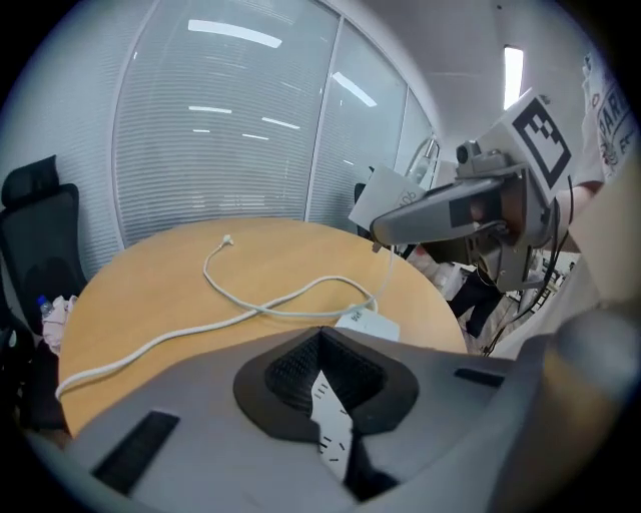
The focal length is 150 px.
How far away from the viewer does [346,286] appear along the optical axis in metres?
0.324

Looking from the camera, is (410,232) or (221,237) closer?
(410,232)

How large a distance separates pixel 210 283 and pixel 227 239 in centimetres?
19.4

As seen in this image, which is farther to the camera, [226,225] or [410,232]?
[226,225]

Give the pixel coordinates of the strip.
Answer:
(331, 411)

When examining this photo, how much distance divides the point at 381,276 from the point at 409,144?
195.1 centimetres

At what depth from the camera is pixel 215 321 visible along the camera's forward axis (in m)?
0.187

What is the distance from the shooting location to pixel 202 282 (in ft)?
0.836

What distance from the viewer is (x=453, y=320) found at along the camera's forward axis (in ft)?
0.812

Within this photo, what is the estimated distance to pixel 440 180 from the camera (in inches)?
99.67

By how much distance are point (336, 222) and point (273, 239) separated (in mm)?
789

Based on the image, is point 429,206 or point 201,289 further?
point 201,289

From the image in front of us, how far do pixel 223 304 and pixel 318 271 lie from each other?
0.220 meters

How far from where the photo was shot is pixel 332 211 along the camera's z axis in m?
1.136

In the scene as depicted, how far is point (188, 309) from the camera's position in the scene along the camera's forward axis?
19.1 centimetres

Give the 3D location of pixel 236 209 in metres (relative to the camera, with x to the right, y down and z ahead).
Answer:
(-0.429, -0.230, 0.713)

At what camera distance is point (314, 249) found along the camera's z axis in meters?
0.485

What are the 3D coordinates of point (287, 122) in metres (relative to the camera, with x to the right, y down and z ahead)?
(-0.168, -0.704, 0.649)
